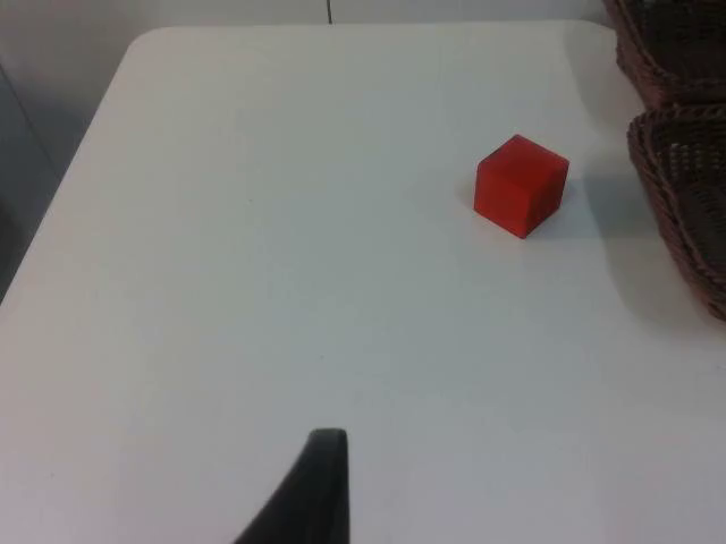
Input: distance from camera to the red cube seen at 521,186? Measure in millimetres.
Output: About 508 millimetres.
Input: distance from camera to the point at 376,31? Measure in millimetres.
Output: About 748 millimetres.
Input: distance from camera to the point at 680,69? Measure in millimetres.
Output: About 646 millimetres.
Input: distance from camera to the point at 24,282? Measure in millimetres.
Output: About 537 millimetres.
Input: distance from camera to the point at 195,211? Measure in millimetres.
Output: About 581 millimetres.
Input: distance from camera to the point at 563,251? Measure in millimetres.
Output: About 531 millimetres.
